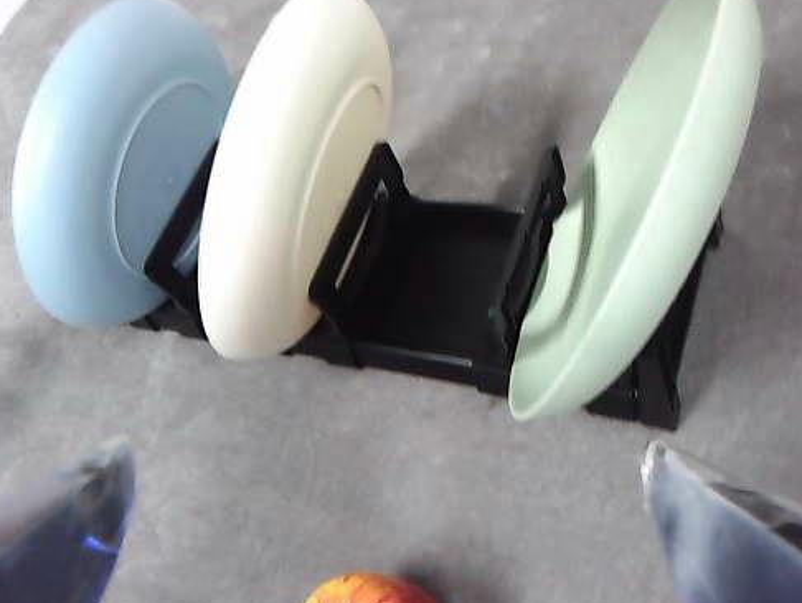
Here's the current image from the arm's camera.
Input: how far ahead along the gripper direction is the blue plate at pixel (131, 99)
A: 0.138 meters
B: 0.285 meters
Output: B
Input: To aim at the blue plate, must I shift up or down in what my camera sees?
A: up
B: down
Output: A
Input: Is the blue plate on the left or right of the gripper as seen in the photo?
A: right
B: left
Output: B
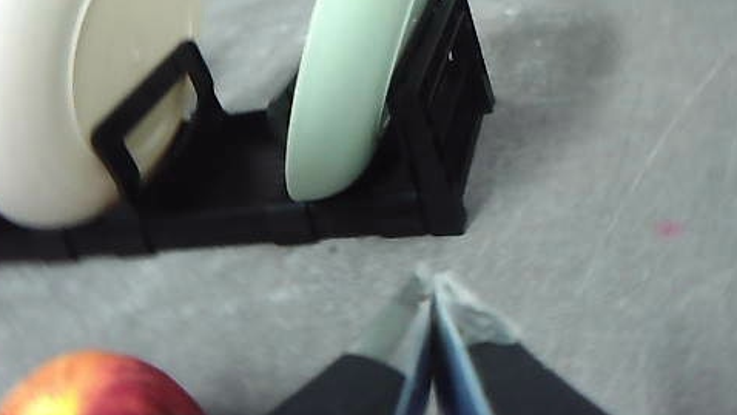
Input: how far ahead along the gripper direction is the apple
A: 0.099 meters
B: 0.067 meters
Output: B
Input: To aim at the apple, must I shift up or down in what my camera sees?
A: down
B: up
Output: A
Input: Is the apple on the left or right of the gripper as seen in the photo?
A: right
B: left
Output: B
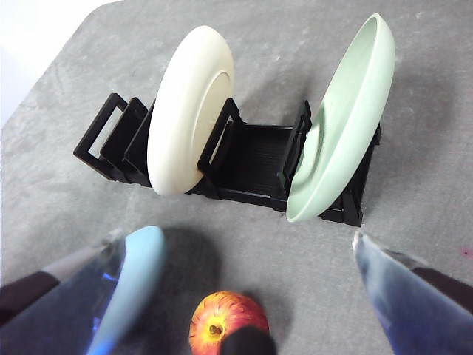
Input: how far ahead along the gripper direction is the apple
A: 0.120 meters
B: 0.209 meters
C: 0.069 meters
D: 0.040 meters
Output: A
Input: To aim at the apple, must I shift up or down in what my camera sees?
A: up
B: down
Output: B
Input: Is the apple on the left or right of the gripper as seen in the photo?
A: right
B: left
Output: B
